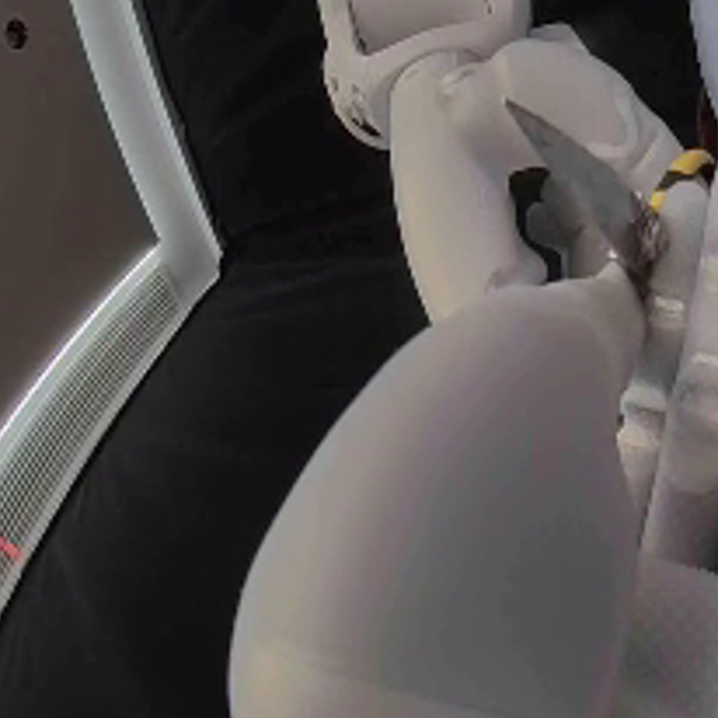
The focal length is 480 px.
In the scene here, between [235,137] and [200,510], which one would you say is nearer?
[200,510]

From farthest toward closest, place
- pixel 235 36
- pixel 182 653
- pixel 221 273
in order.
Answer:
pixel 221 273
pixel 235 36
pixel 182 653

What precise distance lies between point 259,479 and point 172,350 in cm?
74.7

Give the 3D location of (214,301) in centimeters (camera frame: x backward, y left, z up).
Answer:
(-166.2, 50.6, 15.0)

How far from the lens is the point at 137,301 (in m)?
1.512

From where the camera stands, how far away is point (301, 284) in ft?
4.766

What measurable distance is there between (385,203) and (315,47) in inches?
16.63

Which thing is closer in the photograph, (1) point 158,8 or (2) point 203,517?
(2) point 203,517

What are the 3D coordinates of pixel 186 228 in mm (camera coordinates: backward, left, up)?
(-1649, 618, 347)

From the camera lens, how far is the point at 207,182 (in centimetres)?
166.5

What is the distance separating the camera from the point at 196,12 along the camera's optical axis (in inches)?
53.35

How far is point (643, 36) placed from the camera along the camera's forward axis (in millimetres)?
921

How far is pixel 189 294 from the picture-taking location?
5.493 feet

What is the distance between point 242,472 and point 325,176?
791mm

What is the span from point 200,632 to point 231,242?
121.2 centimetres

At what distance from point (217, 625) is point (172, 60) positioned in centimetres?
138.1

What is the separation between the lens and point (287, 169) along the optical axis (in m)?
1.505

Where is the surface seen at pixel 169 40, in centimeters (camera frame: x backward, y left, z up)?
(-144.6, 68.6, 80.3)

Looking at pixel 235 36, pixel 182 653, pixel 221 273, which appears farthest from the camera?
pixel 221 273

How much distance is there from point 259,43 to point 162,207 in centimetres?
54.3

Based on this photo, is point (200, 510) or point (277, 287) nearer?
point (200, 510)

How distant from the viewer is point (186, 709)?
68.9cm

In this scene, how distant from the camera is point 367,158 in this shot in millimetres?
1365
